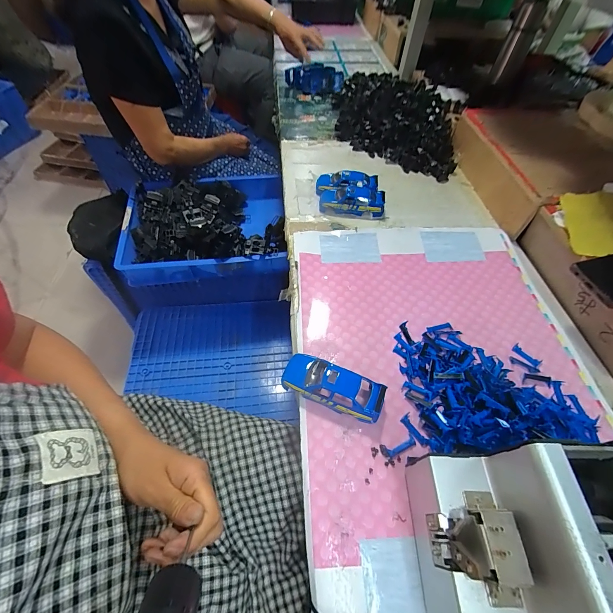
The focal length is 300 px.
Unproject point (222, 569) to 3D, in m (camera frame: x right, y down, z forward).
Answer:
(-0.103, 0.322, 0.372)

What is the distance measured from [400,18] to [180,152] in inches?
43.20

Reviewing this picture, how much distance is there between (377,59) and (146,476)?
155.6cm

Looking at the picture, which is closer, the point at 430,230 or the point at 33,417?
the point at 33,417

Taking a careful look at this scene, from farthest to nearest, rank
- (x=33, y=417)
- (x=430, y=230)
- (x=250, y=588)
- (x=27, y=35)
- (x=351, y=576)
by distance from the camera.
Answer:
(x=27, y=35)
(x=430, y=230)
(x=250, y=588)
(x=351, y=576)
(x=33, y=417)

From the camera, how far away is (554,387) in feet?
1.349

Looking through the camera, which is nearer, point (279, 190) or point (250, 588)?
point (250, 588)

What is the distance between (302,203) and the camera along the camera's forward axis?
2.115ft

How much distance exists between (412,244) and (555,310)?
0.824ft

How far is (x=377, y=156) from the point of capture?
75.9 cm

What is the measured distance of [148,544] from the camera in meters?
0.266

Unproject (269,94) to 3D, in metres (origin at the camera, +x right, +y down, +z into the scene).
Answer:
(-0.190, -1.102, 1.578)

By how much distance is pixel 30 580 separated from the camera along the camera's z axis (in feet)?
0.594

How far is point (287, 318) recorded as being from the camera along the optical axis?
39.44 inches

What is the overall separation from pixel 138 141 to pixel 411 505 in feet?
3.522

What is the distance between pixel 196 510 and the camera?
0.840 ft

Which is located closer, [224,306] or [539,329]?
[539,329]

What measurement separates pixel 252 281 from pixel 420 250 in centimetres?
58.1

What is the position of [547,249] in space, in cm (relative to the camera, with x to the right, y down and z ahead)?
(41.1, -9.7, 51.7)

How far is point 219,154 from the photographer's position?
102.3 cm

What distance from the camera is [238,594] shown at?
37.3cm

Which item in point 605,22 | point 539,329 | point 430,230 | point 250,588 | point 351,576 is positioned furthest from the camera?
point 605,22

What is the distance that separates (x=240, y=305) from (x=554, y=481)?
91.7 cm
